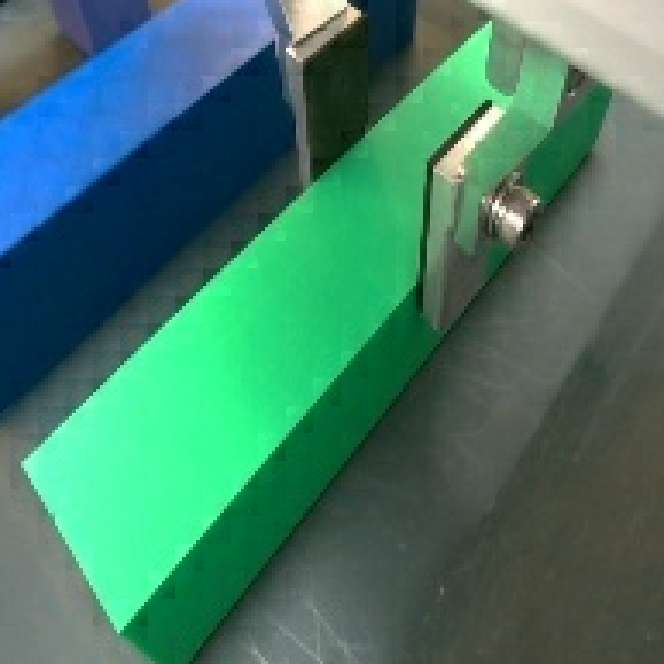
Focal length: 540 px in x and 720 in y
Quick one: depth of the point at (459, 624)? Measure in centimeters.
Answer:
I'd say 11.7 cm.
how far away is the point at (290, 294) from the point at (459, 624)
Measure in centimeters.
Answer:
About 7.2 cm apart.
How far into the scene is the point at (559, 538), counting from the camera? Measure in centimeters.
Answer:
I'd estimate 11.5 cm.
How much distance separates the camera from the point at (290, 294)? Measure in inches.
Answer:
Close to 5.5 in.
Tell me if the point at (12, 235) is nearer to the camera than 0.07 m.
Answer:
No
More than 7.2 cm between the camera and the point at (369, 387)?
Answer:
Yes
